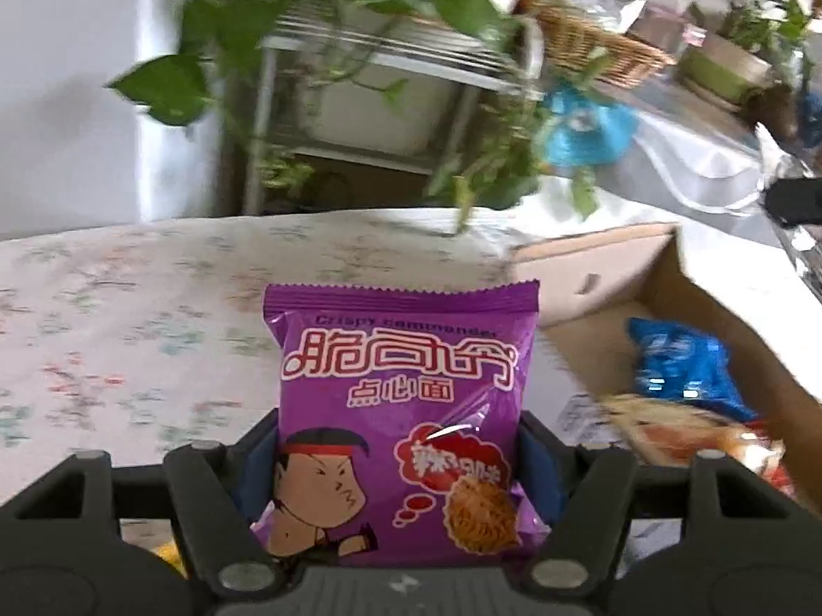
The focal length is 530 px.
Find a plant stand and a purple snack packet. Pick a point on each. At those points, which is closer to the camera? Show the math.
Plant stand: at (381, 51), depth ≈ 36.2 cm
Purple snack packet: at (403, 422), depth ≈ 12.8 cm
Compare the depths: 12.8 < 36.2
Closer to the camera: purple snack packet
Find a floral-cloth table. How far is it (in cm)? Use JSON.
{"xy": [53, 329], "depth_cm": 29.1}
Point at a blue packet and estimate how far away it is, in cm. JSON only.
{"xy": [681, 372], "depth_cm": 30.9}
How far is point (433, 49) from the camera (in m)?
0.404
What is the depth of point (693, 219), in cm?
56.7
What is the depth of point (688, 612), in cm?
4.7
